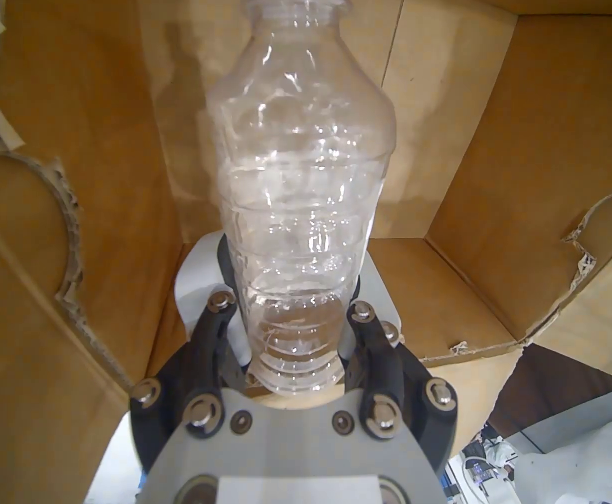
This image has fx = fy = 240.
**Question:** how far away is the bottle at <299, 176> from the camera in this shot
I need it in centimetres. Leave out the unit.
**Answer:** 6.7

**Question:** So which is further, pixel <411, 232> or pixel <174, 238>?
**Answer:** pixel <411, 232>

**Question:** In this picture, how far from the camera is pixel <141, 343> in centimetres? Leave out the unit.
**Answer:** 13.4

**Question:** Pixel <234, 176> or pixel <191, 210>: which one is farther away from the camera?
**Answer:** pixel <191, 210>

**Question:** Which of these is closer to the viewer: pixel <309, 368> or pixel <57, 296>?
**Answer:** pixel <57, 296>

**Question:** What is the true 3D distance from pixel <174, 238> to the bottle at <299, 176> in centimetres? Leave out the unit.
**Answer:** 18.6

